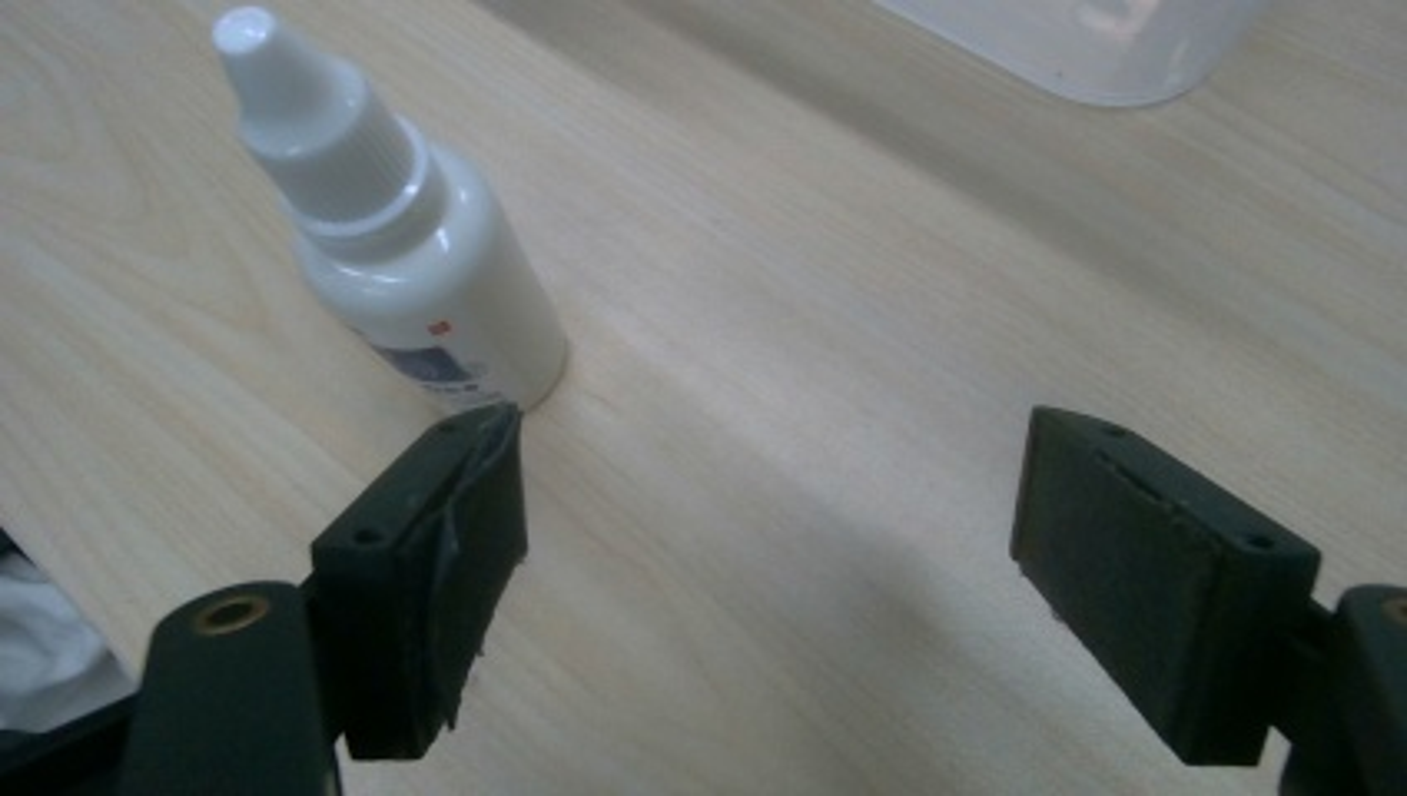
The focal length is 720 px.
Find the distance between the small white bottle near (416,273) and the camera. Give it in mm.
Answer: roughly 99 millimetres
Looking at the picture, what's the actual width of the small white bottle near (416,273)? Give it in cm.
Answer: roughly 2.6 centimetres
